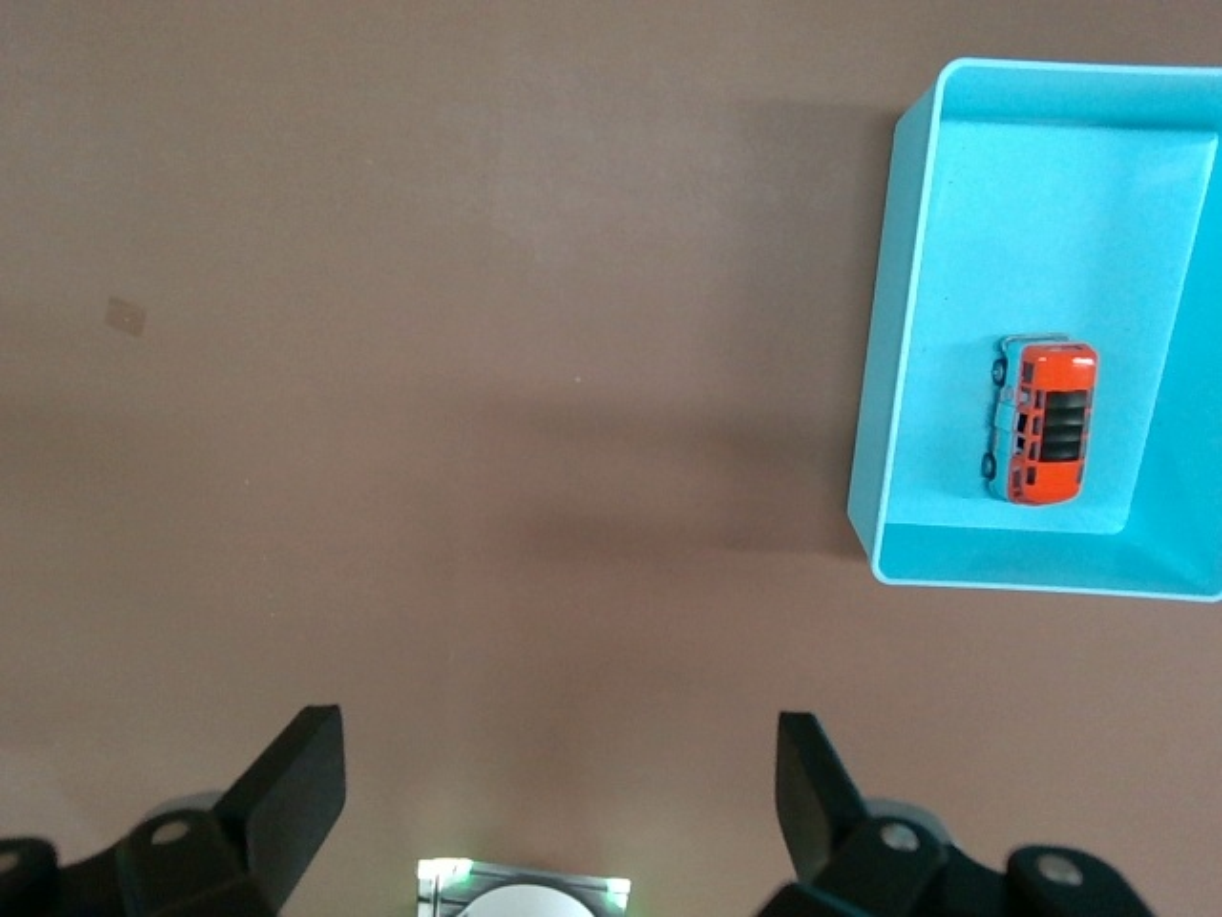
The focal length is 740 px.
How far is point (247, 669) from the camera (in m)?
0.641
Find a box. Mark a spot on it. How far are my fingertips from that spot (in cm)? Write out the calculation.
Where the fingertips would meet: pixel (567, 730), depth ≈ 16.4 cm
Box: pixel (879, 383), depth ≈ 50.9 cm
Ahead = object depth − fingertip depth = 50.9 − 16.4 = 34.5 cm
Right of the fingertips ≈ 19.2 cm
Down from the fingertips ≈ -11.4 cm
Straight-line distance = √(ahead² + right² + down²) = √(34.5² + 19.2² + (-11.4)²) = 41.1 cm
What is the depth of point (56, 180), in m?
0.545
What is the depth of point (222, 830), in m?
0.112
